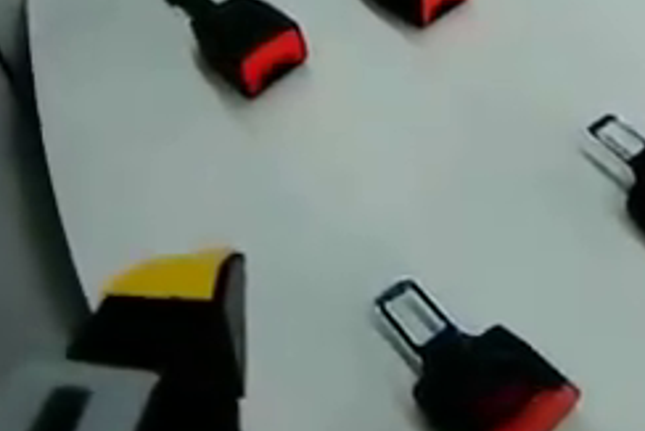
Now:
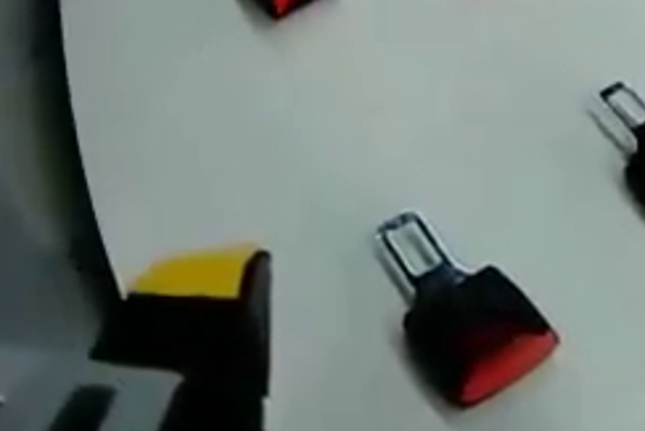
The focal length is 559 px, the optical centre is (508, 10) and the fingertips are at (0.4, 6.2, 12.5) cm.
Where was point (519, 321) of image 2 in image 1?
[534, 379]
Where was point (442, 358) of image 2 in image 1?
[459, 424]
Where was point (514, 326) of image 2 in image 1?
[530, 385]
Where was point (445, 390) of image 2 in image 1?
out of view
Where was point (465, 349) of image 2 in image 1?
[482, 414]
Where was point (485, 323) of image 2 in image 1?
[499, 385]
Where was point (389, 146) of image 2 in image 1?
[377, 214]
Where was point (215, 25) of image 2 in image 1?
[190, 110]
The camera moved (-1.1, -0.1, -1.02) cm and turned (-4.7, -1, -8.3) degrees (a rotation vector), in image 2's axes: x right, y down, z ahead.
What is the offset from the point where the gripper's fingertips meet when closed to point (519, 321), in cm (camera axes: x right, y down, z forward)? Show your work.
Match in image 1: (534, 379)
Lens distortion: too large to triangulate
Estimated depth ≈ 18.9 cm
Right of the camera ≈ 0.4 cm
Down from the camera ≈ 11.8 cm
Offset = (right, down, depth) − fingertips = (0.4, 11.8, 18.9) − (0.4, 6.2, 12.5) = (0.0, 5.6, 6.4) cm
Between the fingers? no
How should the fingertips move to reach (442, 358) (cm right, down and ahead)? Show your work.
Match in image 1: (459, 424)
Lens distortion: too large to triangulate
Estimated depth ≈ 18.0 cm
Right of the camera ≈ -2.5 cm
Down from the camera ≈ 13.1 cm
Offset = (right, down, depth) − fingertips = (-2.5, 13.1, 18.0) − (0.4, 6.2, 12.5) = (-2.9, 6.9, 5.5) cm
Between the fingers? no
